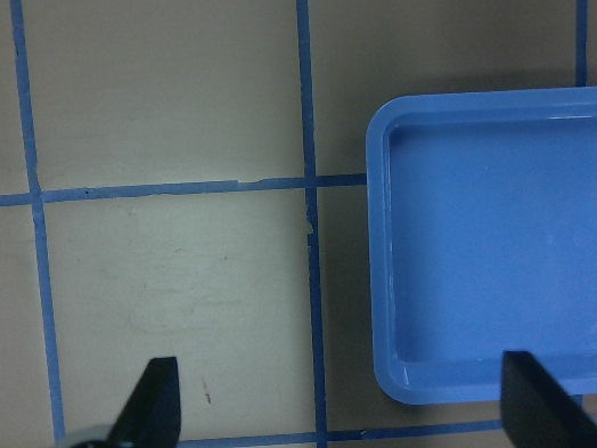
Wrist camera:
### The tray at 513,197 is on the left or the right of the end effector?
Easy: right.

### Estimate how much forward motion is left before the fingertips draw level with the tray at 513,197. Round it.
Roughly 12 inches.

